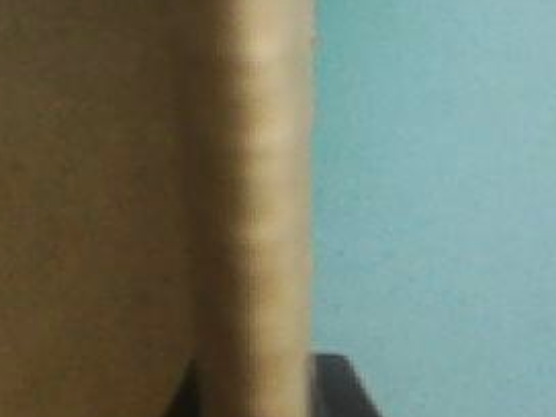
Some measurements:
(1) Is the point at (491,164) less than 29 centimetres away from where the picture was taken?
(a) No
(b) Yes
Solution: a
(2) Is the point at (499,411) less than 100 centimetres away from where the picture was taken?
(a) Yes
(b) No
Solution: a
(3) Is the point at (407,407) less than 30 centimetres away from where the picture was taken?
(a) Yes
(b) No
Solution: b
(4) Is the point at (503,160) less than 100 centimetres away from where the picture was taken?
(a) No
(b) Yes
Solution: b
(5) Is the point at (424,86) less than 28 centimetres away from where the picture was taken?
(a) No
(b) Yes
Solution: a
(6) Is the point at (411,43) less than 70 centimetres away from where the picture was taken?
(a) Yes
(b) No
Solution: a
